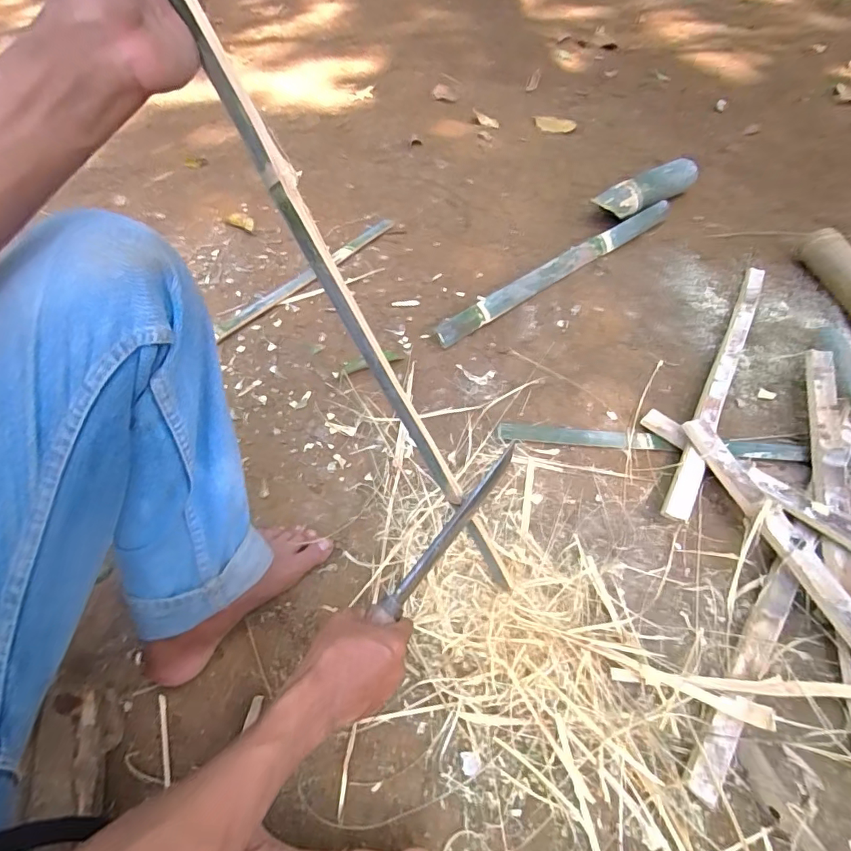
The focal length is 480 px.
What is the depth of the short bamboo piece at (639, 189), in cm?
112.6
